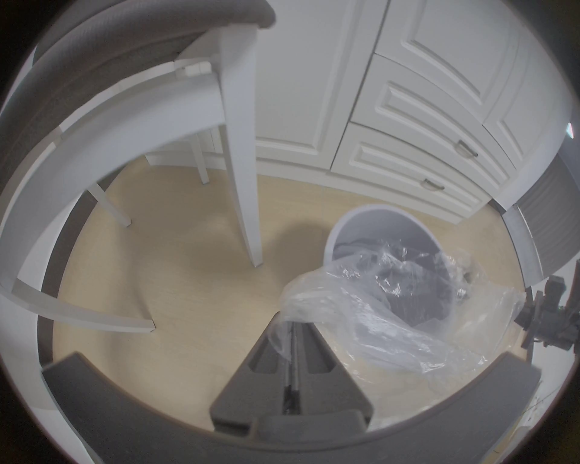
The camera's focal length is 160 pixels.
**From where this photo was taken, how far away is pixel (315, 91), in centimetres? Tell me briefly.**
Seen from the camera, pixel (315, 91) lies at a depth of 29.3 centimetres.

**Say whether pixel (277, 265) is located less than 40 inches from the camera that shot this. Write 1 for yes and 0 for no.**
1

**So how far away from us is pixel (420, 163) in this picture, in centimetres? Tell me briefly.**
Measured from the camera, pixel (420, 163) is 39.1 centimetres away.

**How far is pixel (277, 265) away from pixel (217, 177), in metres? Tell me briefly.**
The distance from pixel (277, 265) to pixel (217, 177) is 0.403 metres.

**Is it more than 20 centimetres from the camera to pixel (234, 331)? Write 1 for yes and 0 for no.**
1

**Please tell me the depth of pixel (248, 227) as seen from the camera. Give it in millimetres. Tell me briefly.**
The range from the camera to pixel (248, 227) is 232 millimetres.

